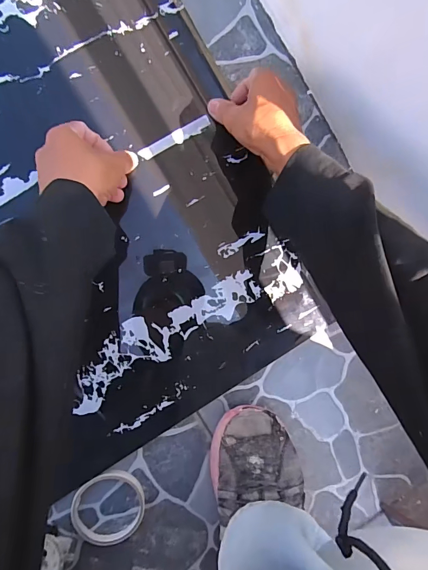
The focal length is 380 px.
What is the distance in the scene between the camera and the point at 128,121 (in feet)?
1.434

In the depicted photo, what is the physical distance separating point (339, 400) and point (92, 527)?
346 mm

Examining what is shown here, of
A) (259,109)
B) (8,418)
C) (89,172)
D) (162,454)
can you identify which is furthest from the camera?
(162,454)

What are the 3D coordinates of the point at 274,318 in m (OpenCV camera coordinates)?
(0.075, 0.042, 0.474)

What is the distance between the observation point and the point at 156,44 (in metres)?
0.437

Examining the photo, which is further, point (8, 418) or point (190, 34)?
point (190, 34)

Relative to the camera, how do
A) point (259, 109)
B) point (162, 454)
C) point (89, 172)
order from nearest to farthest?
point (89, 172) < point (259, 109) < point (162, 454)

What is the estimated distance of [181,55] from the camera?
0.445 m

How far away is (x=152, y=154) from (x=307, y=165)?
0.191 metres

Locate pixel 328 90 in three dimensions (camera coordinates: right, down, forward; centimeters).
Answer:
(13.3, -22.8, 44.5)

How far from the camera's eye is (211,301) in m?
0.462

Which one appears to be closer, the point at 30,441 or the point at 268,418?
the point at 30,441

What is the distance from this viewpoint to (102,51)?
428 mm

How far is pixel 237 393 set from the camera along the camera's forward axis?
484mm

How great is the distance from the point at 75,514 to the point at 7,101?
47.8cm

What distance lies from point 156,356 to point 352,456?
0.299 m

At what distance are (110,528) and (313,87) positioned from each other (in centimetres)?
59.4

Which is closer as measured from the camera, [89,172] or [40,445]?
[40,445]

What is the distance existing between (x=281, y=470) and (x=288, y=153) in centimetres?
35.8

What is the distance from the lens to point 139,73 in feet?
1.433

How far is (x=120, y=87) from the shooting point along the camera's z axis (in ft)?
1.422

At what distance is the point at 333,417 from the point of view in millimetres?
505

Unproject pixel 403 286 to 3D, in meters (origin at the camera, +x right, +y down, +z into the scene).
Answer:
(0.137, 0.001, 0.276)
